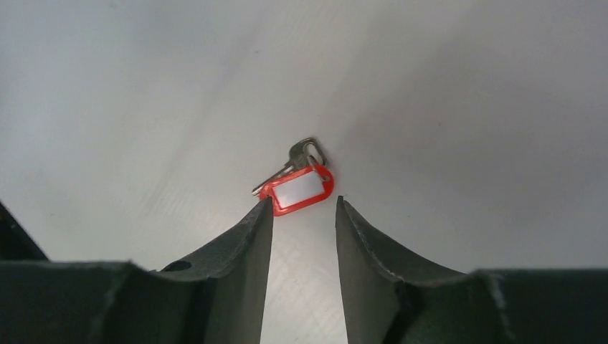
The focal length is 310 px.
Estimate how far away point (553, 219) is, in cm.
14.8
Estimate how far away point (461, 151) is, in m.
0.162
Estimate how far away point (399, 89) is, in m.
0.174
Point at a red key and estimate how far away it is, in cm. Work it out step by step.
Pixel: (302, 188)
Endpoints: (291, 173), (304, 207)
Size in pixels = √((304 − 291)² + (207 − 173)²) = 36 px
Physical size ≈ 2.2 cm
Depth = focal length × physical size / size in pixels = 310 × 2.2 / 36 = 18.9 cm
